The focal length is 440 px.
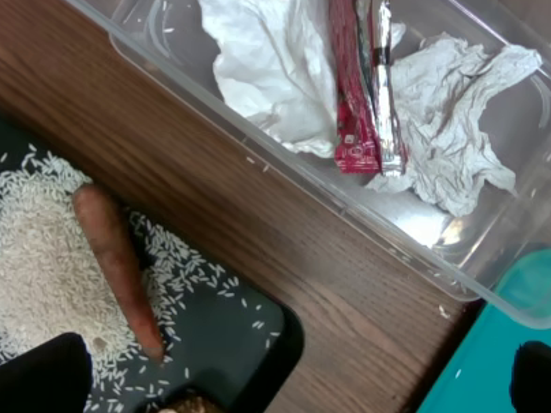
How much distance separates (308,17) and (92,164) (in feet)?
0.568

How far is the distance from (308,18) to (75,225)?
0.664 ft

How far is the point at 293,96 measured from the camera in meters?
0.285

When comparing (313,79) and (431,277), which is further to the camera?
(431,277)

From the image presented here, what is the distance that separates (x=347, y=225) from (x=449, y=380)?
137 mm

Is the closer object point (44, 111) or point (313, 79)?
point (313, 79)

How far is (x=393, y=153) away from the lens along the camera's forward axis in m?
0.256

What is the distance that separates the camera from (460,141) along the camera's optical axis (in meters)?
0.291

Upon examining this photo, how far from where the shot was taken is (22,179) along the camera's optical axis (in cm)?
30.0

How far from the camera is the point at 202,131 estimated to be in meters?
0.307

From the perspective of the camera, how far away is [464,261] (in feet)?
1.029

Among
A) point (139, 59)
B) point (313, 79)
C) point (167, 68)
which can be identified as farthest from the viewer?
point (139, 59)

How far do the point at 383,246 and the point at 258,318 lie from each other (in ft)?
0.335

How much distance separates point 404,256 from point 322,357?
9.3 cm

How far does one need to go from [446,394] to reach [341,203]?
16.1 cm

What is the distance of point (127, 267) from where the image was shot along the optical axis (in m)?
0.288

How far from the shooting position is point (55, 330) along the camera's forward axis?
30.4 centimetres

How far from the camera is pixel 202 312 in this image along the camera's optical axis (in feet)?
1.014

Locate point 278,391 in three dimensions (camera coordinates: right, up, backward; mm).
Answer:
(3, -131, -315)

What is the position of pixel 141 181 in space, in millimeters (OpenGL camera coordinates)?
(-91, 17, -307)

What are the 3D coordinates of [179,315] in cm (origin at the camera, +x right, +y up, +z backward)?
(-6.5, -7.5, -30.9)

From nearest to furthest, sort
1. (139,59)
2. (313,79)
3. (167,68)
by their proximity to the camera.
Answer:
1. (167,68)
2. (313,79)
3. (139,59)

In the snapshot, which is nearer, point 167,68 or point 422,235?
point 167,68
